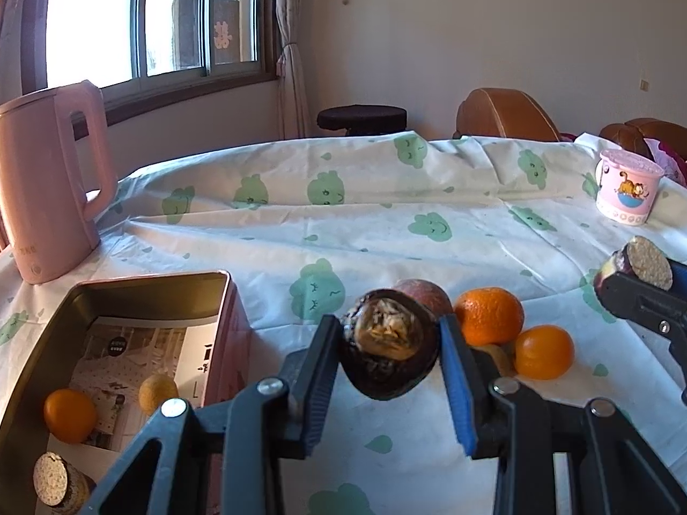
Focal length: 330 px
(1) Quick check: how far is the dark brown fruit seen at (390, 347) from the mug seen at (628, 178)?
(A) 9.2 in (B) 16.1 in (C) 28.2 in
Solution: (B) 16.1 in
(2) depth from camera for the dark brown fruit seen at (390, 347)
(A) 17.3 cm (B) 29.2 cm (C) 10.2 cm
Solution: (C) 10.2 cm
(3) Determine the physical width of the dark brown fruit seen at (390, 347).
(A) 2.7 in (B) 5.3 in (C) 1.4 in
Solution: (C) 1.4 in
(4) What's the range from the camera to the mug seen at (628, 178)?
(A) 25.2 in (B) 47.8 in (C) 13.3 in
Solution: (C) 13.3 in
